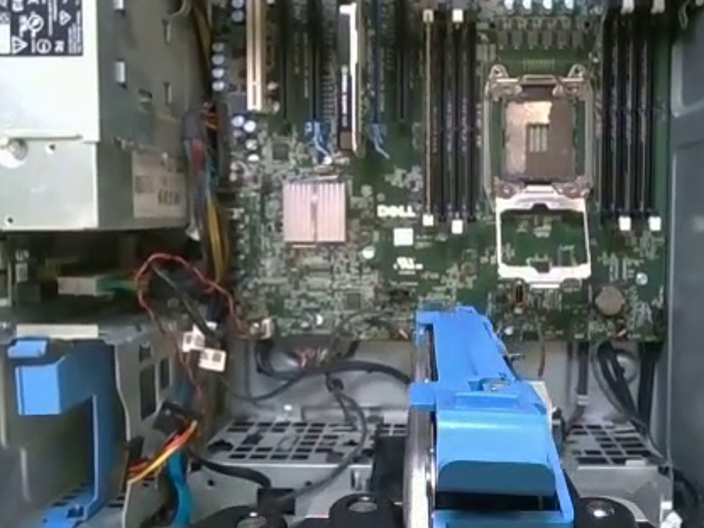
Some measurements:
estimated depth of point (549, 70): 46 centimetres.
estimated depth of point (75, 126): 35 centimetres.
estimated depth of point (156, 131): 41 centimetres.
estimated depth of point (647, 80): 45 centimetres.
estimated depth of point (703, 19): 41 centimetres.
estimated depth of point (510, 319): 47 centimetres.
